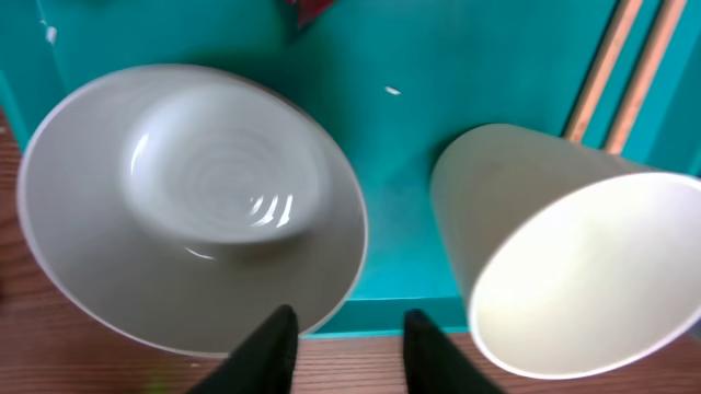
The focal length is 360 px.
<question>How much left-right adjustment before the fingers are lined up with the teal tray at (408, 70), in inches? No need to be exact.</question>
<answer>Just about 1 in to the right.</answer>
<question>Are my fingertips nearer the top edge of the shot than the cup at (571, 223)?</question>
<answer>No.</answer>
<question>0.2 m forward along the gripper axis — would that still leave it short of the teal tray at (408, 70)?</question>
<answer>No</answer>
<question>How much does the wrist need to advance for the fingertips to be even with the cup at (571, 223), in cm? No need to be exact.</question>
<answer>5 cm forward.</answer>
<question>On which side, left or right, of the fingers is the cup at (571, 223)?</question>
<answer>From what I can see, right.</answer>
